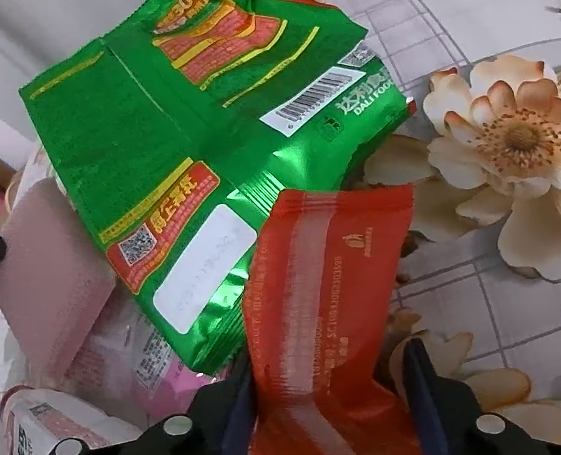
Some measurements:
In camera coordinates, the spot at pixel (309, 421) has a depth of 3.7 inches.
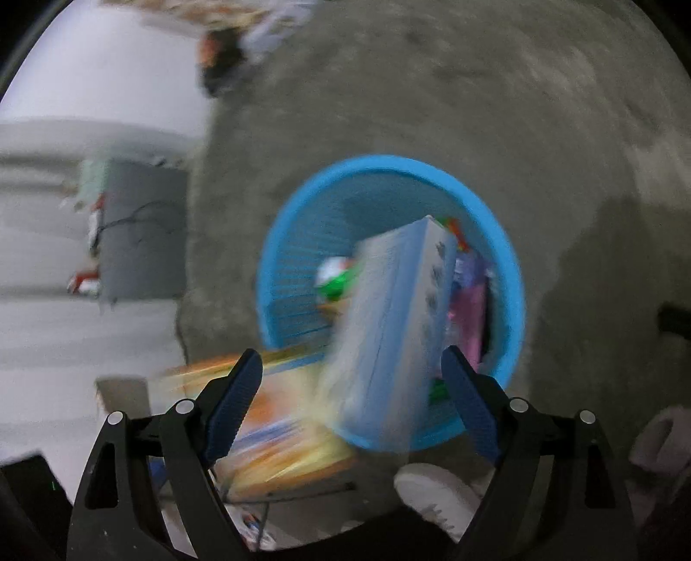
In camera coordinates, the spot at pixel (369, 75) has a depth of 16.5 inches.
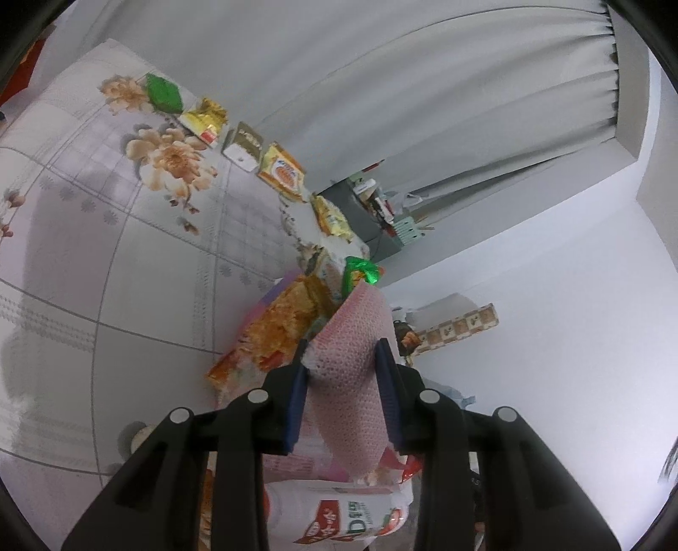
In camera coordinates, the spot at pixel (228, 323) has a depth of 8.5 inches.
